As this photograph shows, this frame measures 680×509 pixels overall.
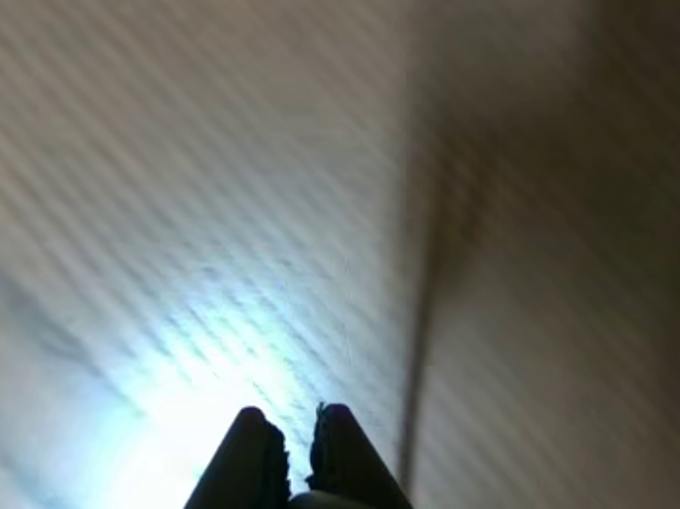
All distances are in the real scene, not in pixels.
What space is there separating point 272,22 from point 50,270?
0.095 meters

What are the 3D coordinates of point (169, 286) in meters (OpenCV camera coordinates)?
(-0.048, 0.009, 0.173)

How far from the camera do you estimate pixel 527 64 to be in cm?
15.7

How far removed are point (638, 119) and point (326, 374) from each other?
10.3 centimetres

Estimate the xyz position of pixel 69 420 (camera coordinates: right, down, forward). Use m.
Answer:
(-0.081, 0.049, 0.181)

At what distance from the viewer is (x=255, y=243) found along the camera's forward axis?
6.66 inches

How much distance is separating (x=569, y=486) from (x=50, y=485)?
0.148 m

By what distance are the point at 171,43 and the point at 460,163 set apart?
0.276ft

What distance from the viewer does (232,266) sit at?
0.171 metres

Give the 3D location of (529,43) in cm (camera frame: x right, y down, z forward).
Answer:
(4.7, -5.3, 15.7)

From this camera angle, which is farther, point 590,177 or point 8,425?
point 8,425

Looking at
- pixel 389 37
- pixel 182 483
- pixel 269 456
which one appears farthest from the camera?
pixel 182 483

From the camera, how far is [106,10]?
0.539 feet

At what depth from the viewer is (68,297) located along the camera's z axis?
17.6 cm

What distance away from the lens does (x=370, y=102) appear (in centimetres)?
16.2

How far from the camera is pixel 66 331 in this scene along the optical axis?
0.178 metres

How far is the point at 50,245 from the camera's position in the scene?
0.175m

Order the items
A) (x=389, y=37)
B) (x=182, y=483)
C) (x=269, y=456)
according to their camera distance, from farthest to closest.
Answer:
(x=182, y=483) > (x=389, y=37) > (x=269, y=456)

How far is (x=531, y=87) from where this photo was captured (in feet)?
0.518

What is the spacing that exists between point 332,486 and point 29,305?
0.141 metres

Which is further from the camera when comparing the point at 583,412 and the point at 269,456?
the point at 583,412

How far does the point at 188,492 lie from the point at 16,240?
8.9 cm

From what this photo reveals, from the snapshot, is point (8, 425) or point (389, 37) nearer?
point (389, 37)
